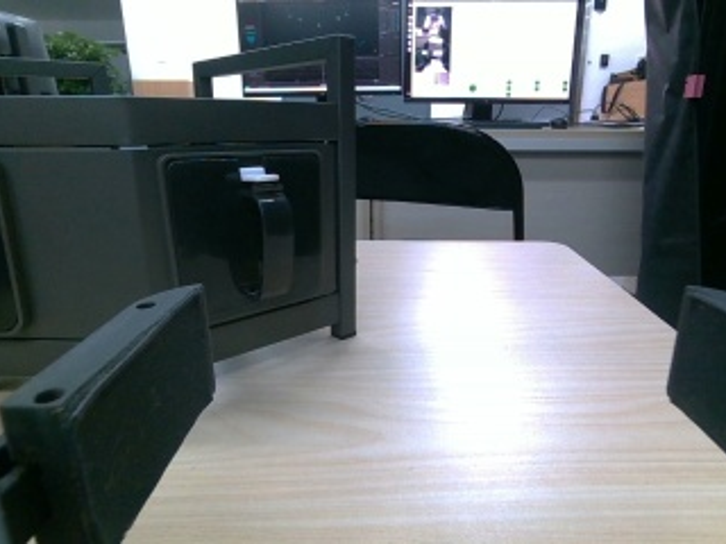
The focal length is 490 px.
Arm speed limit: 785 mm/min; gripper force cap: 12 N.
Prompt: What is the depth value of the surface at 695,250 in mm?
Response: 1190 mm

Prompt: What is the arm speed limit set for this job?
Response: 785 mm/min

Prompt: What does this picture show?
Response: A gripper's dark jaws reach over a light wood-grain table holding a dark cabinet-like box with a handle, with a black chair and a desk with two monitors behind.

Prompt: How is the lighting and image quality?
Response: The image is a little soft and grainy, with a bright glare on the table.

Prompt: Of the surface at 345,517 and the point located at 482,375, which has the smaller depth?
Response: the surface at 345,517

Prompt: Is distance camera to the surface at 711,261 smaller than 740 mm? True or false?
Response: false

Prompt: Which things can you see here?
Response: Gripper jaws, dark box with handle, table, black chair, monitors, plant, dark curtain

